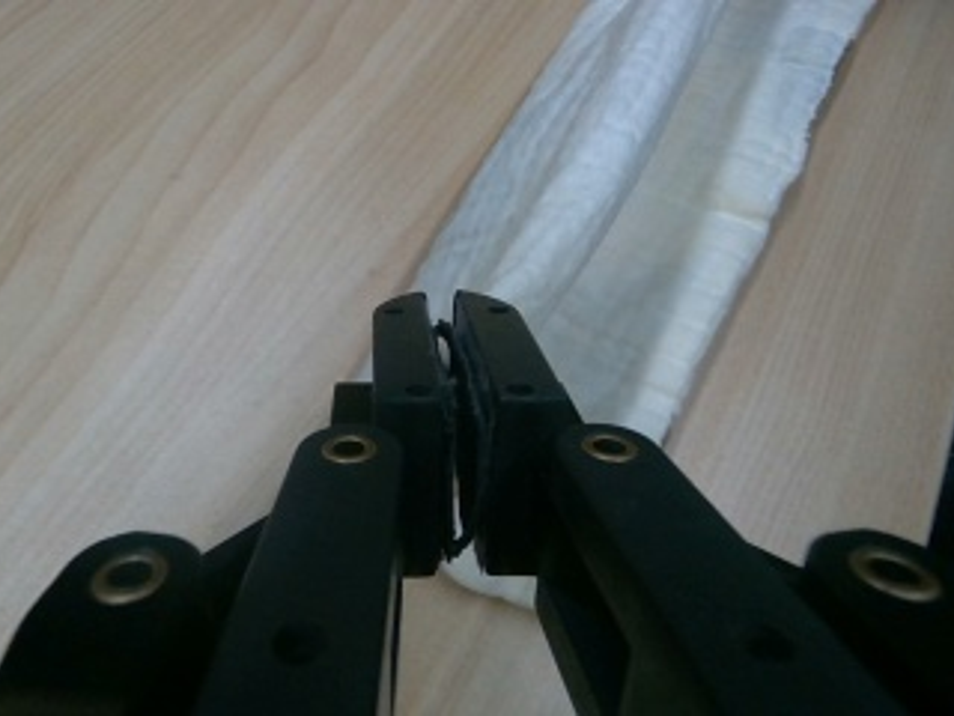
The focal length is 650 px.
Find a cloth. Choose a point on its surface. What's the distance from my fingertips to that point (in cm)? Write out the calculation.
Where the fingertips would meet: pixel (451, 369), depth ≈ 11.2 cm
Cloth: pixel (639, 192), depth ≈ 20.8 cm
Forward = object depth - fingertip depth = 20.8 - 11.2 = 9.6 cm
Right of the fingertips ≈ 6.9 cm
Down from the fingertips ≈ -5.5 cm
Total distance = sqrt(forward^2 + right^2 + down^2) = sqrt(9.6^2 + 6.9^2 + (-5.5)^2) = 13.0 cm
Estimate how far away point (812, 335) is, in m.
0.19
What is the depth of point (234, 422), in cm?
17.1
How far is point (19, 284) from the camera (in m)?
0.19
